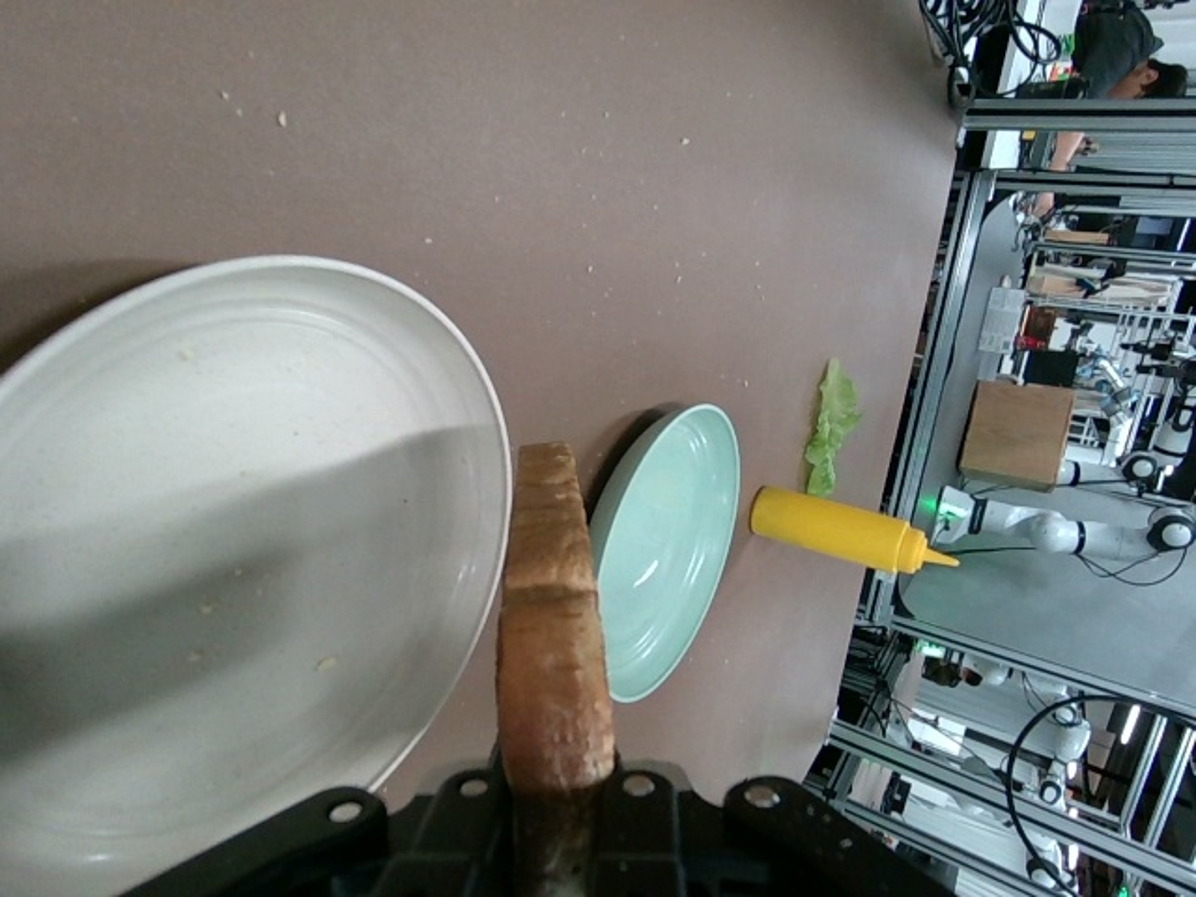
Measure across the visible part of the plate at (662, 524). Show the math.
Actual size ~ 19.9 cm
Edge pixels: (619, 699), (691, 409)
Apparent size = sqrt((691 - 619)**2 + (699 - 409)**2) = 299 px
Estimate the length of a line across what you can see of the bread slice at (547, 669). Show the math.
Actual size ~ 1.8 cm
Edge pixels: (497, 672), (603, 666)
Apparent size = sqrt((603 - 497)**2 + (672 - 666)**2) = 106 px
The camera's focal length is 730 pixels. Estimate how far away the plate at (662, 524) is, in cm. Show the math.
Distance = focal length * actual size / apparent size = 730 * 19.9 / 299 = 48.6 cm
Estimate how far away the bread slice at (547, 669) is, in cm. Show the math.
Distance = focal length * actual size / apparent size = 730 * 1.8 / 106 = 12.4 cm
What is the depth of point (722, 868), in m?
0.103
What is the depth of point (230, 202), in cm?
21.2
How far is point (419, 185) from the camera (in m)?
0.269
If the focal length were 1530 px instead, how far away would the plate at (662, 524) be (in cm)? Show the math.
Distance = focal length * actual size / apparent size = 1530 * 19.9 / 299 = 101.8 cm
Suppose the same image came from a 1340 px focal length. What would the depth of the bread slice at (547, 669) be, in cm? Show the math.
Distance = focal length * actual size / apparent size = 1340 * 1.8 / 106 = 22.8 cm
